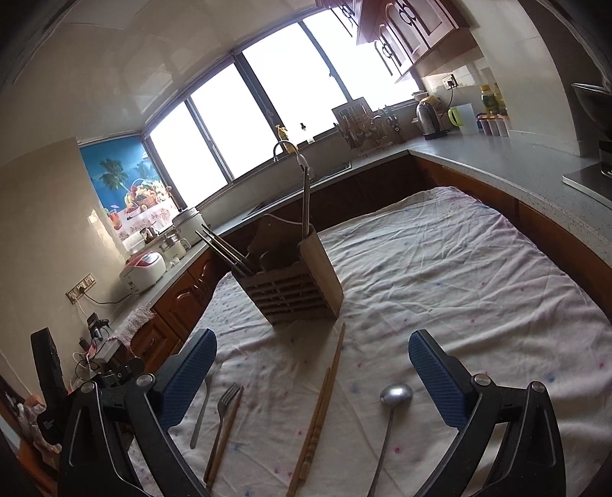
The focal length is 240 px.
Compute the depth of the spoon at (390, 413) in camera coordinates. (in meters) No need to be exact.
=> The range from the camera to the spoon at (390, 413) is 0.20 m.
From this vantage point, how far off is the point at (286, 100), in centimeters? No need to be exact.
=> Seen from the camera, the point at (286, 100) lies at a depth of 168 cm.
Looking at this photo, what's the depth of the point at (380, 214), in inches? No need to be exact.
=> The z-distance from the camera to the point at (380, 214) is 24 in.
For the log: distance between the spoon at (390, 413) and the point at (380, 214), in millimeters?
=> From the spoon at (390, 413) to the point at (380, 214) it is 516 mm.
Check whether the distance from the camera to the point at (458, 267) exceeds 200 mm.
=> yes
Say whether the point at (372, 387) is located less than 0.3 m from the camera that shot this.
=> yes
